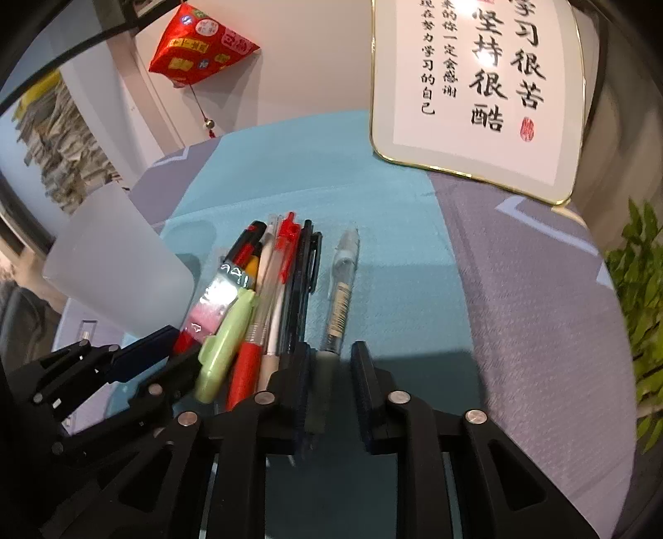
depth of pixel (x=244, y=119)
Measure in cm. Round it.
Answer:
Approx. 49 cm
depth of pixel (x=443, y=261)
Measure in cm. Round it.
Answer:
Approx. 15 cm
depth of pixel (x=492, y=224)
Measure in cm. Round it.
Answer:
Approx. 15 cm
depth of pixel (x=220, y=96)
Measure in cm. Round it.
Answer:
Approx. 43 cm
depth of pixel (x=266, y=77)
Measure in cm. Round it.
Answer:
Approx. 39 cm
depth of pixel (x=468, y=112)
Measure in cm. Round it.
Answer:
Approx. 15 cm
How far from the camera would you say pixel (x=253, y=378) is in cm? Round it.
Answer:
Approx. 12 cm
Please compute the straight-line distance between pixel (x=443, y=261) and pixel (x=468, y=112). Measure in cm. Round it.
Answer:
Approx. 13 cm
